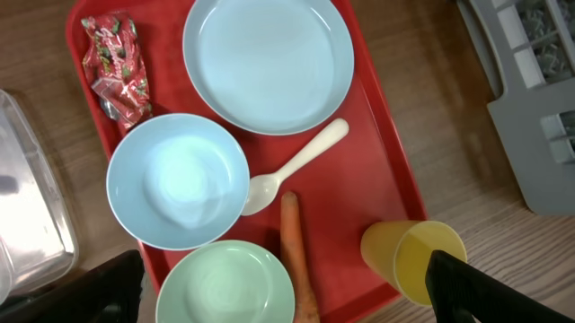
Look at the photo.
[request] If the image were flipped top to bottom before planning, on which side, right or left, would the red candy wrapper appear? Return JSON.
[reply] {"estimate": "left"}
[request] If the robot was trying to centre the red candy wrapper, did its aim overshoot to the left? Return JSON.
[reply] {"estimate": "no"}
